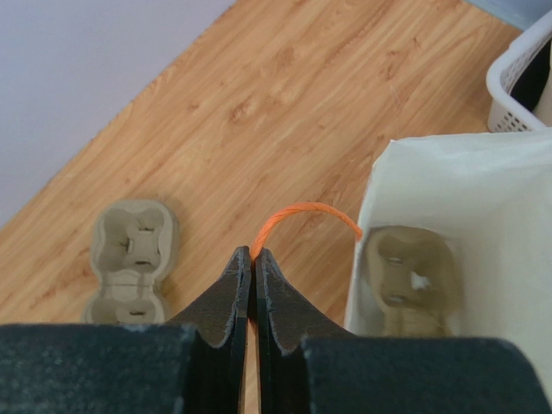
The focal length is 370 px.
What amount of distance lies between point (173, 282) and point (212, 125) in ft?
0.77

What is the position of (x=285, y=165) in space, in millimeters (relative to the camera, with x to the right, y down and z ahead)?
(12, -58, 529)

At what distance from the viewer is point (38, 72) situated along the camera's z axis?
43.2cm

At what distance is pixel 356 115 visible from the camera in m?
0.54

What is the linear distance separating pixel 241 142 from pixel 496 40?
1.318 feet

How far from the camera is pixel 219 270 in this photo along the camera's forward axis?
0.49m

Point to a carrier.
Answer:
(409, 272)

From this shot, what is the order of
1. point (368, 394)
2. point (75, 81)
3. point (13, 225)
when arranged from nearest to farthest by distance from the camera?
point (368, 394)
point (75, 81)
point (13, 225)

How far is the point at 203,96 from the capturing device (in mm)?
572

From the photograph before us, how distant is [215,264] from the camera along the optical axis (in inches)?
19.53

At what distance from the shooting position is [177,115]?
0.56 metres

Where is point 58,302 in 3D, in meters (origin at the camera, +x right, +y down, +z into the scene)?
(-0.301, 0.133, 0.496)

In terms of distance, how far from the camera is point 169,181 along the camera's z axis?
53.5cm

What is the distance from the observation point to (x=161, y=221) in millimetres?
470

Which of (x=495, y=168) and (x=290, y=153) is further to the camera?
(x=290, y=153)

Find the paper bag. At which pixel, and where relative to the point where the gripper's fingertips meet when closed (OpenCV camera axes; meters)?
(487, 172), offset (0.148, -0.043, 0.103)

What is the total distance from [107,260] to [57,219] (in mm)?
143

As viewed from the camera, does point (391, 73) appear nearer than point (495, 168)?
No

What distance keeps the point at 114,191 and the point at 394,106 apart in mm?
425
